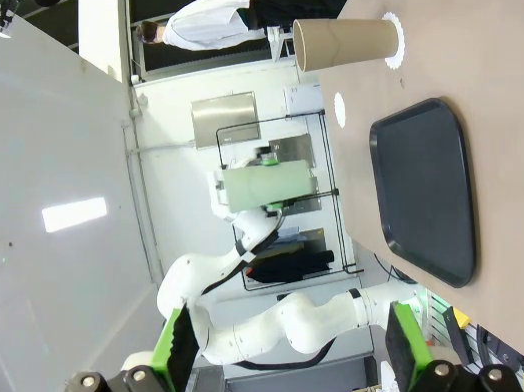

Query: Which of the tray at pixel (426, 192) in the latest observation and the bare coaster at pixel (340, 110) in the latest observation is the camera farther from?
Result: bare coaster
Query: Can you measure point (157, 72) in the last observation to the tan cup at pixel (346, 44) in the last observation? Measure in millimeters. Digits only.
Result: 4238
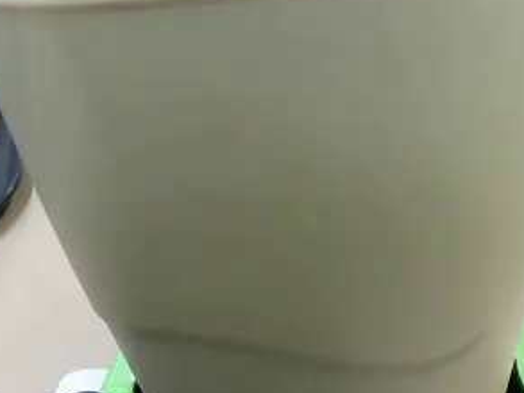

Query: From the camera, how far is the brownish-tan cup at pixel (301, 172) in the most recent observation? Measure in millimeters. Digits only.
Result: 62
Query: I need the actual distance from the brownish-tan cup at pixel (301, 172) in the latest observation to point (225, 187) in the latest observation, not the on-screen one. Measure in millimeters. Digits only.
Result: 7
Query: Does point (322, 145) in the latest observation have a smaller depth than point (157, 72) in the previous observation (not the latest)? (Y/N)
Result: Y
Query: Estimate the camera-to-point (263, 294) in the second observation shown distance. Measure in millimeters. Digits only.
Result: 72
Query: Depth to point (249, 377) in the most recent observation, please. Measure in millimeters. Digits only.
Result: 83
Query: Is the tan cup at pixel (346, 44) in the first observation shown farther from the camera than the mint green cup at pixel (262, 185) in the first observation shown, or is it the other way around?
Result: mint green cup
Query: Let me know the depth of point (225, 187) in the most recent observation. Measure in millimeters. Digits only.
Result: 63
